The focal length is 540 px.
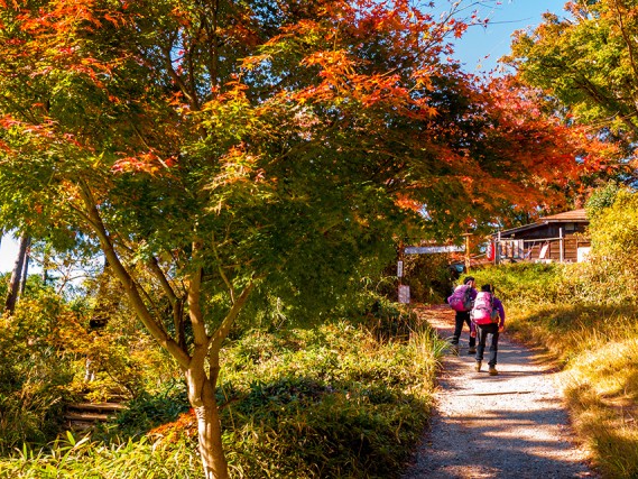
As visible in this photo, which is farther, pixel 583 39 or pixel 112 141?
pixel 583 39

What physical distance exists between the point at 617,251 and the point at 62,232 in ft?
41.3

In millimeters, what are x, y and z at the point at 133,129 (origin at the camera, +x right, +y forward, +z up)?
(-1375, 4017, 817)

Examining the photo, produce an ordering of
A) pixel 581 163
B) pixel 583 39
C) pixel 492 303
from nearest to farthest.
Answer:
pixel 581 163
pixel 492 303
pixel 583 39

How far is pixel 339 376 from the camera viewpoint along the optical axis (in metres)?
7.97

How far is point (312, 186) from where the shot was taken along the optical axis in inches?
146

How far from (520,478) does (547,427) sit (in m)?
1.37

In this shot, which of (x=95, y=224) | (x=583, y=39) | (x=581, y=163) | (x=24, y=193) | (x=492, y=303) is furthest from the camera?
(x=583, y=39)

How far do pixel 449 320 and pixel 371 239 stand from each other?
1195cm

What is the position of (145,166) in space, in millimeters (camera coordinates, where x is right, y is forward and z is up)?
(-1023, 3180, 429)

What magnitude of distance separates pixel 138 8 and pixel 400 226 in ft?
8.60

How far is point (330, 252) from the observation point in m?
4.16

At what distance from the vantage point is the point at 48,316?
8274 mm

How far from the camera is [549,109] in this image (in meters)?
20.9

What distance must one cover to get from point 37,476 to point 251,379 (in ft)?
11.8

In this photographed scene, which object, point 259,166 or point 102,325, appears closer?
point 259,166

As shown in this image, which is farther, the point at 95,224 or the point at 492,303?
the point at 492,303

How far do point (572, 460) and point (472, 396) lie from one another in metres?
2.30

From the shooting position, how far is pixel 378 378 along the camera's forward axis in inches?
316

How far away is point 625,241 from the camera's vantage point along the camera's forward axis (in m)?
12.8

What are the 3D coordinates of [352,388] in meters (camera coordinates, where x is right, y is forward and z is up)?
(0.46, 7.30, -2.02)

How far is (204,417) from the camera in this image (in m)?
4.65

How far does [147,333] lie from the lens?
31.2 ft
